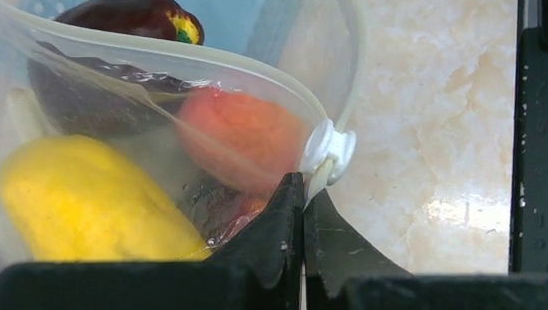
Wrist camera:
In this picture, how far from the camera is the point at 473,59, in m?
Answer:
Around 0.336 m.
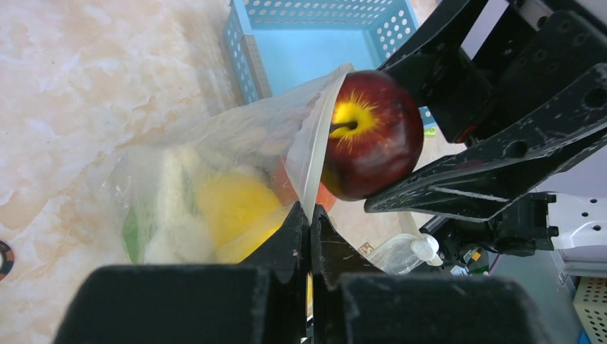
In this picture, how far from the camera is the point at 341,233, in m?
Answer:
Around 0.428 m.
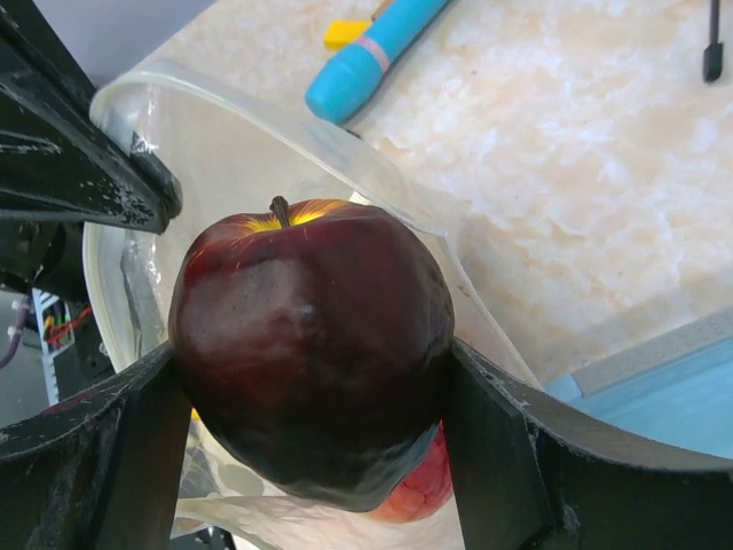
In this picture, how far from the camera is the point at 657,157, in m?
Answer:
Around 0.339 m.
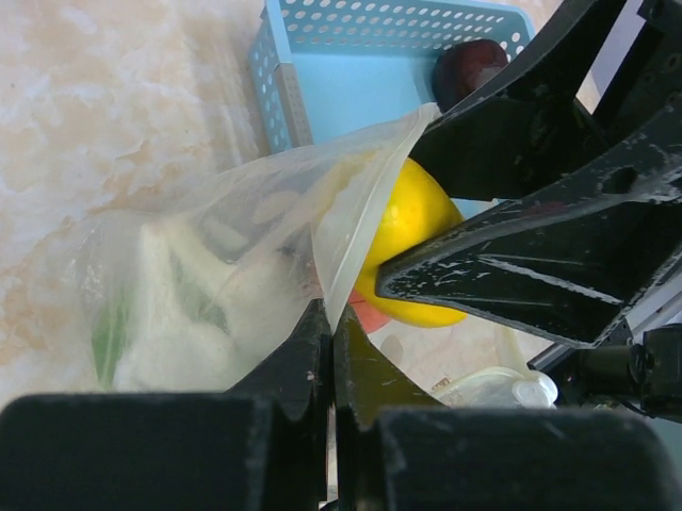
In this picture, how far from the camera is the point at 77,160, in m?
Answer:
Around 0.317 m.
